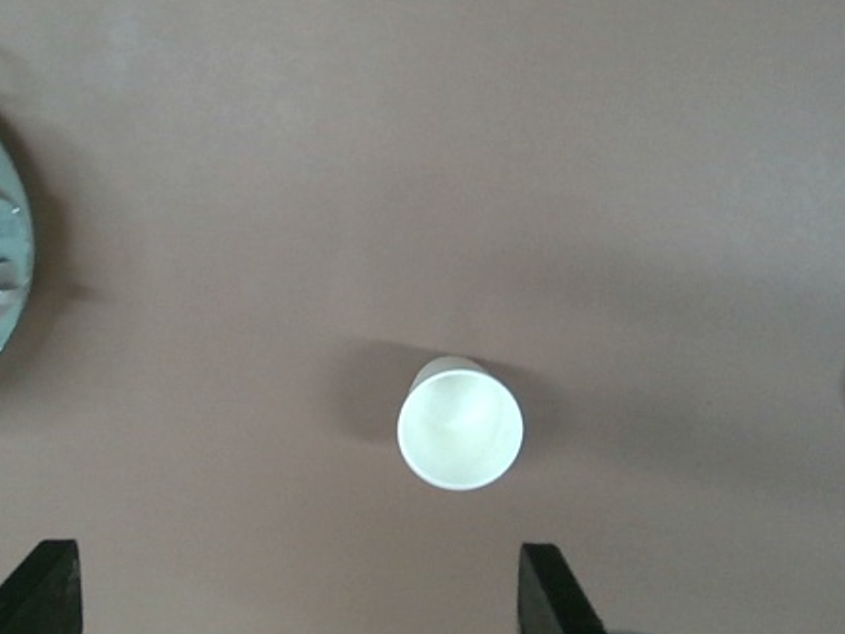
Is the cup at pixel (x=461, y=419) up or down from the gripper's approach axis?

down

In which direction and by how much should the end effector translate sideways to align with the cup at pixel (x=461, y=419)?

9 cm right

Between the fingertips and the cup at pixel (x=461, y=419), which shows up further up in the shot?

the cup at pixel (x=461, y=419)

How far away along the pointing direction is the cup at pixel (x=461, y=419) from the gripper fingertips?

32 cm

